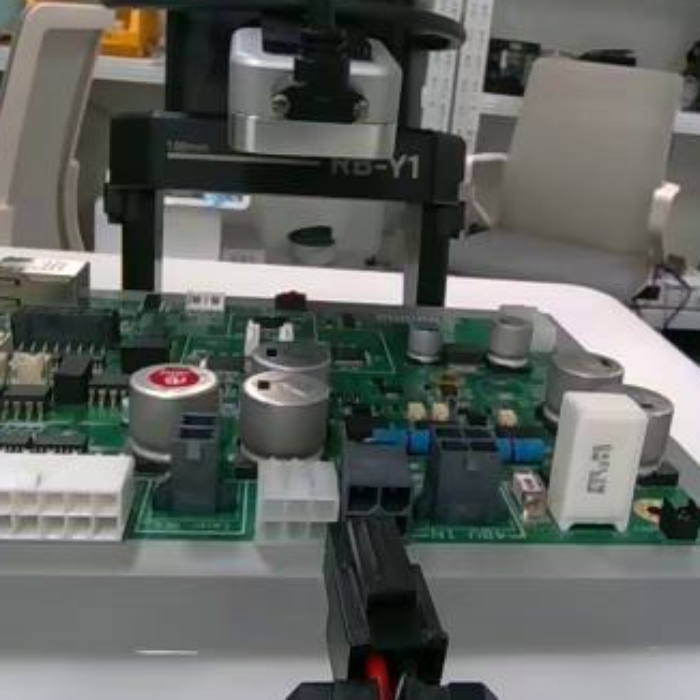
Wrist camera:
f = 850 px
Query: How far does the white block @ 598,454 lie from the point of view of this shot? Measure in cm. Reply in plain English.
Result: The white block @ 598,454 appears at a camera distance of 15.6 centimetres.
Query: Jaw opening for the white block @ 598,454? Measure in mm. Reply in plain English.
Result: A gripper closing on the white block @ 598,454 needs an opening of about 15 millimetres.
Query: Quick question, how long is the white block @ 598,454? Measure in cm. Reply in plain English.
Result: At full length, the white block @ 598,454 measures close to 2.5 centimetres.
